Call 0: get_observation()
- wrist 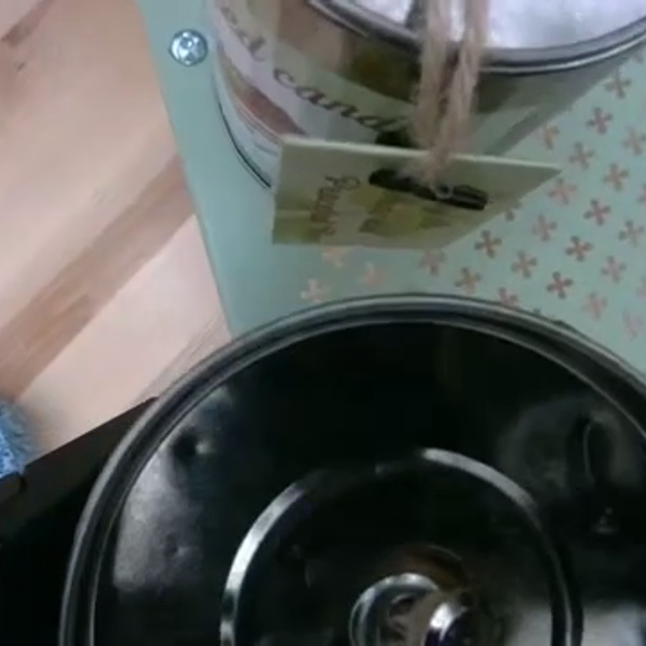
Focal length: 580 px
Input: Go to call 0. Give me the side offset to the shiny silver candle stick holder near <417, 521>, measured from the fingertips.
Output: right 0.003 m
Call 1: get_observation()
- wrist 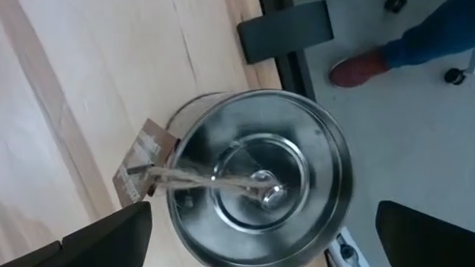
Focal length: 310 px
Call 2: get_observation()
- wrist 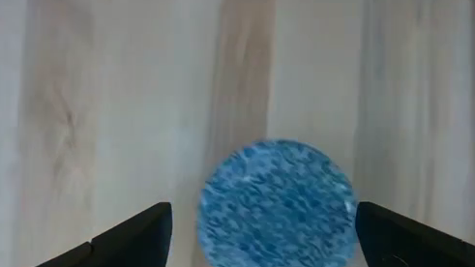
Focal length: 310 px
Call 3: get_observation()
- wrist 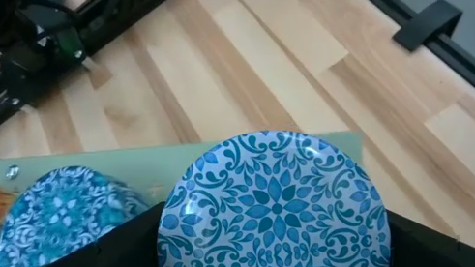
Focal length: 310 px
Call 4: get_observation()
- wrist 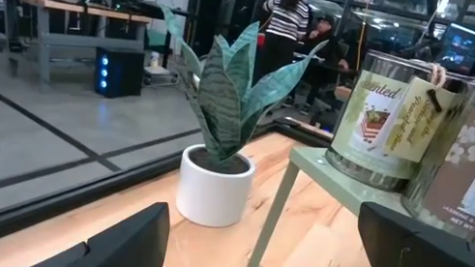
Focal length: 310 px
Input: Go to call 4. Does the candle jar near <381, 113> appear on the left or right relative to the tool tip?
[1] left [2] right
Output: 2
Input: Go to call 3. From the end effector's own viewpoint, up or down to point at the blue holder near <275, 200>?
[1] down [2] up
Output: 2
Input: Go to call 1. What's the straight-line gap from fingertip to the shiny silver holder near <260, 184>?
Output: 0.017 m
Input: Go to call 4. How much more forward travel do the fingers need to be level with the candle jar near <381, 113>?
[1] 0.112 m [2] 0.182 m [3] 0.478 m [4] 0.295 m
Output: 1
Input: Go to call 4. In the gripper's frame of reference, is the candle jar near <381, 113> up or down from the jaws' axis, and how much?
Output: up 0.016 m
